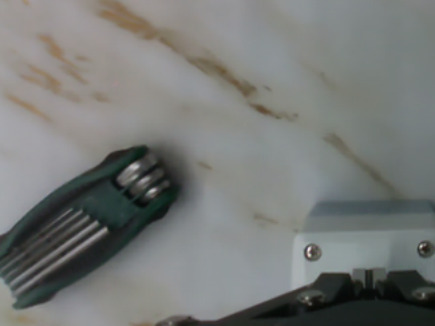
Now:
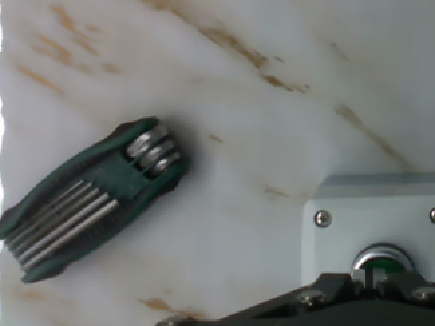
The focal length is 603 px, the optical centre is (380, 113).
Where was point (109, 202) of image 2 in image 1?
[99, 230]
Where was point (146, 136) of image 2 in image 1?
[136, 166]
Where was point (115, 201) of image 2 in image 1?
[106, 228]
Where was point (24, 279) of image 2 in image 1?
[15, 306]
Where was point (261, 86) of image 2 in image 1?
[250, 114]
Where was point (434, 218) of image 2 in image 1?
[422, 251]
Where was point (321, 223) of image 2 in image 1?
[311, 257]
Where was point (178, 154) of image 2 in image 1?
[168, 182]
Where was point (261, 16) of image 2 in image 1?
[250, 46]
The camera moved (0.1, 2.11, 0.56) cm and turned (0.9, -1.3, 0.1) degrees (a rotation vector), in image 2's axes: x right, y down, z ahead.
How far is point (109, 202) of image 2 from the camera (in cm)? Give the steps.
Same point in image 1: (99, 230)
Lens distortion: small
Without the rotation = (99, 230) rotated by (-0.9, 1.3, -0.1) degrees = (115, 239)
Shift in y = 239 - 202 = 37 px
Pixels from centre = 239 - 113 = 126 px
Depth = (focal length * move down - pixels from centre * move ahead) / shift = (603 * 2.11 - 126 * 0.56) / 37 = (1272.33 - 70.56) / 37 = 1201.77 / 37 = 32.5 cm
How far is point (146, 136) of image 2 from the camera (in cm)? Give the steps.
Same point in image 1: (136, 166)
Lens distortion: small
Without the rotation = (136, 166) rotated by (-0.9, 1.3, -0.1) degrees = (152, 175)
Shift in y = 175 - 136 = 39 px
Pixels from centre = 175 - 113 = 62 px
Depth = (focal length * move down - pixels from centre * move ahead) / shift = (603 * 2.11 - 62 * 0.56) / 39 = (1272.33 - 34.72) / 39 = 1237.61 / 39 = 31.7 cm
